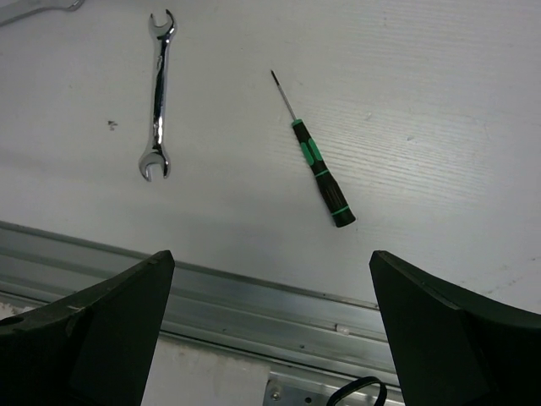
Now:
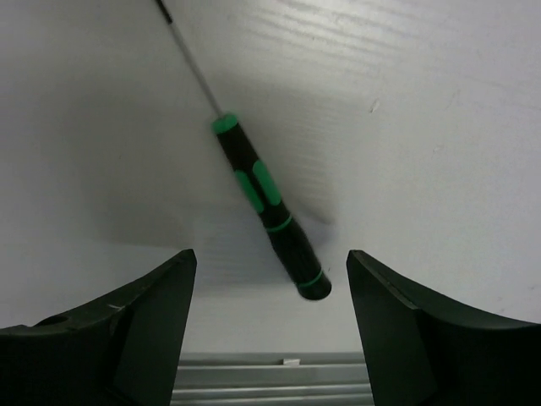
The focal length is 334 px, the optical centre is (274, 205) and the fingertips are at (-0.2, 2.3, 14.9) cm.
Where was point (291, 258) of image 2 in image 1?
[328, 193]
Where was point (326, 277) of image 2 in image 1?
[351, 212]
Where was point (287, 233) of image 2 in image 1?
[325, 176]
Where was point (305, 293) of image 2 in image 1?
[338, 219]
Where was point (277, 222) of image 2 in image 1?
[320, 170]
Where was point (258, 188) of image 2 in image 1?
[311, 151]
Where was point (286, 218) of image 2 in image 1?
[325, 169]
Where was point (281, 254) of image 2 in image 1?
[323, 191]
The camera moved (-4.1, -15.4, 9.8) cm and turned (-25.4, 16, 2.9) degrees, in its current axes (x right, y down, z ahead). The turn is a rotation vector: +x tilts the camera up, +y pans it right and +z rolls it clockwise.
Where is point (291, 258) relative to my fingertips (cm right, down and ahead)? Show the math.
In image 1: (328, 193)
Lens distortion: small
With the camera's turn undone = (328, 193) rotated by (25.4, -16, -2.9) degrees = (228, 30)
Parallax in y = 30 - 258 = -228 px
Pixels from centre = 30 - 205 = -175 px
Depth = (focal length * move down - pixels from centre * move ahead) / parallax = (334 * (-15.4) - (-175) * 9.8) / (-228) = (-5143.6 - (-1715)) / (-228) = -3428.6 / (-228) = 15.0 cm
Right of the camera = (x - centre x) * depth / focal length = (291 - 274) * 15.0 / 334 = 0.8 cm
Down from the camera = (y - centre y) * depth / focal length = (258 - 205) * 15.0 / 334 = 2.4 cm
From the fingertips = (right, down, depth) - fingertips = (0.8, 2.4, 15.0) - (-0.2, 2.3, 14.9) = (1.0, 0.1, 0.1) cm
If I closed now, would that point be between the fingertips? yes
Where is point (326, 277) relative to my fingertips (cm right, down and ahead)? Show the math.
In image 1: (351, 212)
Lens distortion: small
With the camera's turn undone = (351, 212) rotated by (25.4, -16, -2.9) degrees = (254, 54)
Parallax in y = 54 - 277 = -223 px
Pixels from centre = 54 - 205 = -151 px
Depth = (focal length * move down - pixels from centre * move ahead) / parallax = (334 * (-15.4) - (-151) * 9.8) / (-223) = (-5143.6 - (-1479.8)) / (-223) = -3663.8 / (-223) = 16.4 cm
Right of the camera = (x - centre x) * depth / focal length = (326 - 274) * 16.4 / 334 = 2.6 cm
Down from the camera = (y - centre y) * depth / focal length = (277 - 205) * 16.4 / 334 = 3.5 cm
From the fingertips = (right, down, depth) - fingertips = (2.6, 3.5, 16.4) - (-0.2, 2.3, 14.9) = (2.8, 1.2, 1.5) cm
If I closed now, would that point be between the fingertips? no
